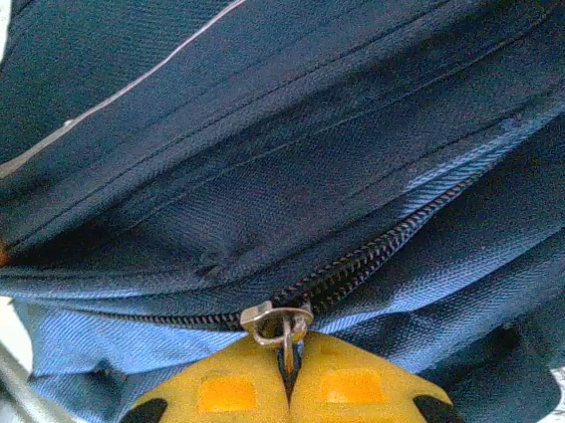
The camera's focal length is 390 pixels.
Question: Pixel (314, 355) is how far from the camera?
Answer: 7.8 cm

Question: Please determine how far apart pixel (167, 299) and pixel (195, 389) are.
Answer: 3.6 cm

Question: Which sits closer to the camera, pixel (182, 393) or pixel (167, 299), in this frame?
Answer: Pixel (182, 393)

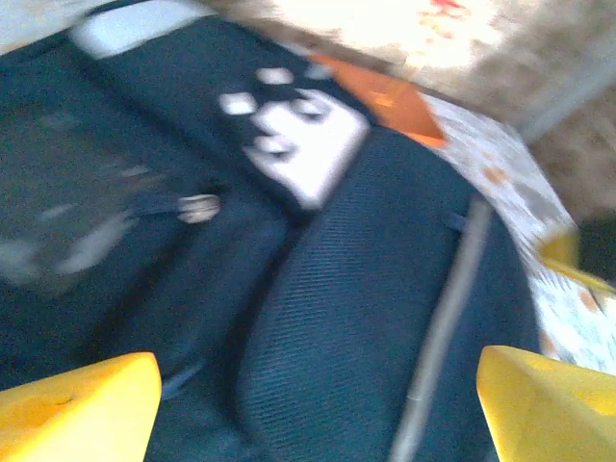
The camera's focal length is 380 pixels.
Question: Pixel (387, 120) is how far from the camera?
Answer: 50.2 cm

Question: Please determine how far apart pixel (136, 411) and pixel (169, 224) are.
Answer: 12.2 cm

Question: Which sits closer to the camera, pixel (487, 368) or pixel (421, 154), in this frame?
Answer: Pixel (487, 368)

